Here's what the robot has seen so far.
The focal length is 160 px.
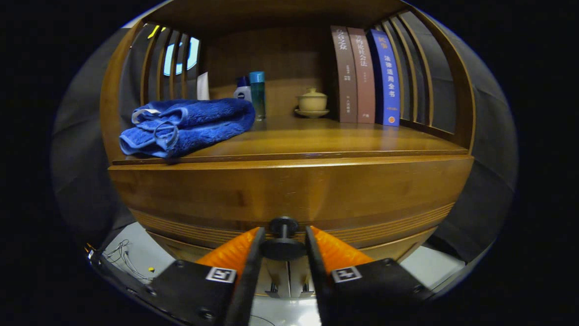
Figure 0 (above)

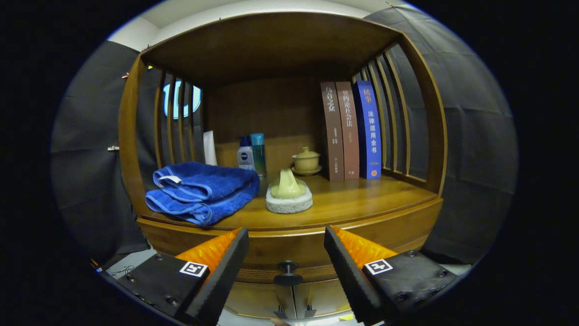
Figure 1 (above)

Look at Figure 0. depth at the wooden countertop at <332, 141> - 155 mm
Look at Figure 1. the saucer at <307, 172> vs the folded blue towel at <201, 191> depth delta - 216 mm
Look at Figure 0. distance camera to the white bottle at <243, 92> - 373 mm
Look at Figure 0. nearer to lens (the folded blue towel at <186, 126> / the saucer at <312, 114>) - the folded blue towel
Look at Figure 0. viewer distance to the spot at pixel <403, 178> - 114 mm
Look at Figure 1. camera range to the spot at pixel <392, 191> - 254 mm
